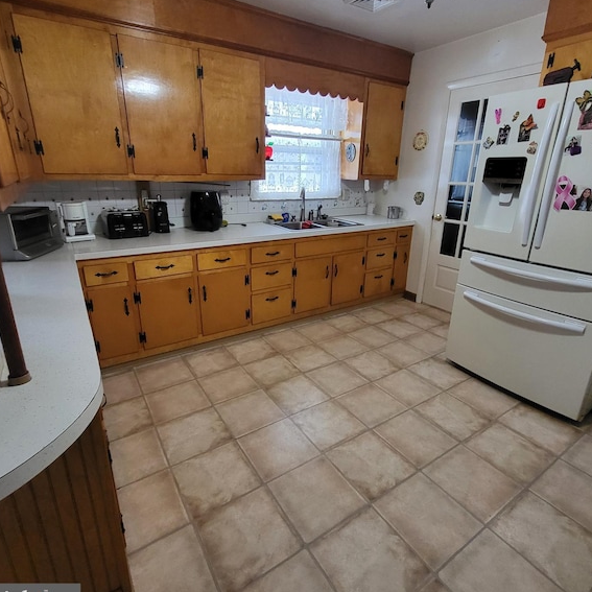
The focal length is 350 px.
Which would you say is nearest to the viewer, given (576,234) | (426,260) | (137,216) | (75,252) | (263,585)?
(263,585)

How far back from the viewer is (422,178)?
3587mm

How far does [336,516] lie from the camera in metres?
1.52

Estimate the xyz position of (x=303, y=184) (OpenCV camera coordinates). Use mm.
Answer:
(81, -1156, 3602)

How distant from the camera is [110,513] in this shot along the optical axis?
3.44 feet

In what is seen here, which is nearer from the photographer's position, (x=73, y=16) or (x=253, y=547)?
(x=253, y=547)

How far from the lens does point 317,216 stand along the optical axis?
12.3ft

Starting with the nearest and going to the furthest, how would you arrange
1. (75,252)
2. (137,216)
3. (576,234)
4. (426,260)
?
(576,234) → (75,252) → (137,216) → (426,260)

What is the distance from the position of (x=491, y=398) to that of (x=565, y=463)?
0.55m

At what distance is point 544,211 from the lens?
6.27 feet

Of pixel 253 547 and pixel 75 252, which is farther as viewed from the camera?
pixel 75 252

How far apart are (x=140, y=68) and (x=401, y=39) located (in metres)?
2.26

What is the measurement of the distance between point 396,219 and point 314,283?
4.27 ft

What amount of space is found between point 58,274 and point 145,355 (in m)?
1.01

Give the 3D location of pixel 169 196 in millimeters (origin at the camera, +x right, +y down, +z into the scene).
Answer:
(-1048, -830, 2947)

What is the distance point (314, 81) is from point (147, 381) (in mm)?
2742

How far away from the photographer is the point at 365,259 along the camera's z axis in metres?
3.53

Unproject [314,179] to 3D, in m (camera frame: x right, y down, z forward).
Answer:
(0.20, -1.23, 3.66)

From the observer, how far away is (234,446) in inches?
74.4

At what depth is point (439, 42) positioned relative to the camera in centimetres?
312

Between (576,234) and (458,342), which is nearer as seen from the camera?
(576,234)

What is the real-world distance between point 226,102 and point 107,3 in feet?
2.85

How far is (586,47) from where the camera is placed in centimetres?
212
